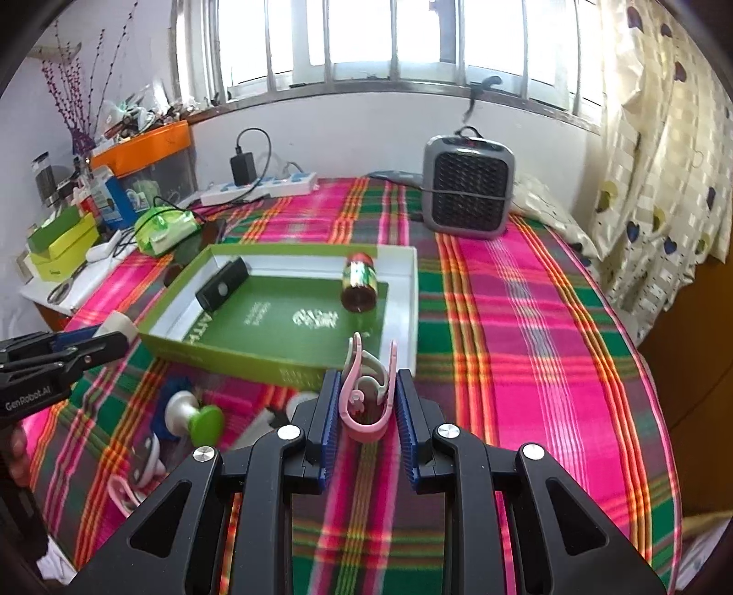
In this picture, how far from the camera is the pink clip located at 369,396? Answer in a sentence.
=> The pink clip located at 369,396 is at a depth of 10.8 cm.
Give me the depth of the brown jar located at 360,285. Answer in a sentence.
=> The depth at the brown jar located at 360,285 is 22.8 cm.
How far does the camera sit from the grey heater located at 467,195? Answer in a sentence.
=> The distance from the camera to the grey heater located at 467,195 is 30.5 cm.
